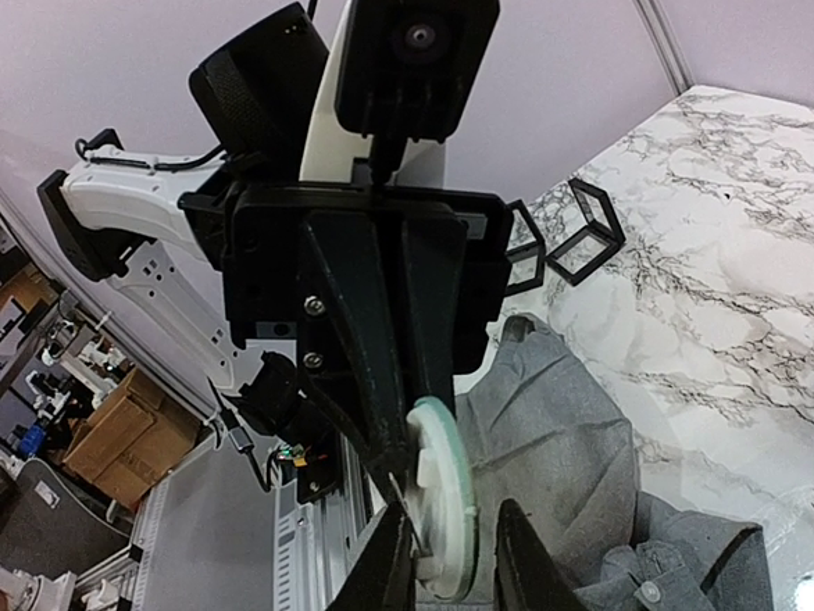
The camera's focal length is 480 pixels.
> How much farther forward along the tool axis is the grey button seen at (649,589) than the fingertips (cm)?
3.3 centimetres
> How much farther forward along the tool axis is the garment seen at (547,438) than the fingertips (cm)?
17.5 centimetres
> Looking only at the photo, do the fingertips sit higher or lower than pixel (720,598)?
Higher
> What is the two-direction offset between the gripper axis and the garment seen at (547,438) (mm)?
70 millimetres to the right; 147 millimetres down
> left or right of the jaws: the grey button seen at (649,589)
Right
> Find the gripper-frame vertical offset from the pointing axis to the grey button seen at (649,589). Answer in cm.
11.6 centimetres down
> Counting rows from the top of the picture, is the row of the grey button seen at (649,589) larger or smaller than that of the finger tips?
Larger
